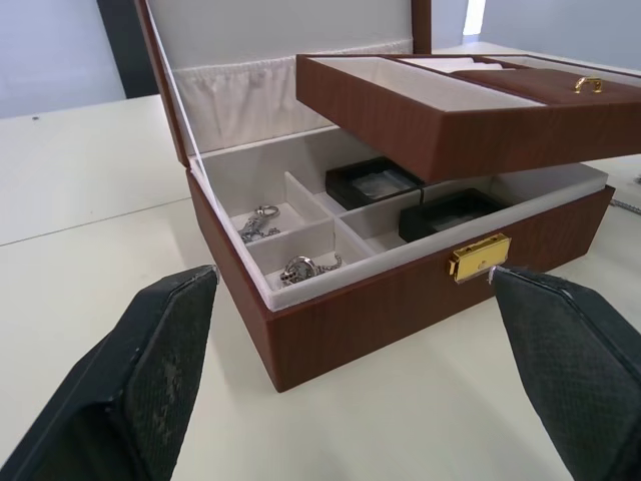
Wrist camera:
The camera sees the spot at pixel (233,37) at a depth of 291 mm.
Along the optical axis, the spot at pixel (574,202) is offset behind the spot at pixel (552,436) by 151 mm.
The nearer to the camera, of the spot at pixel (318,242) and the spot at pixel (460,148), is the spot at pixel (460,148).
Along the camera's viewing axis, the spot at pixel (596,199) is 234 mm out.
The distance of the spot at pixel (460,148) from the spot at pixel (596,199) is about 134 mm.
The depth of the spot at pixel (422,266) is 187 mm.
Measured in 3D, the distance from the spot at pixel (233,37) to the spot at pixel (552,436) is 305 mm.
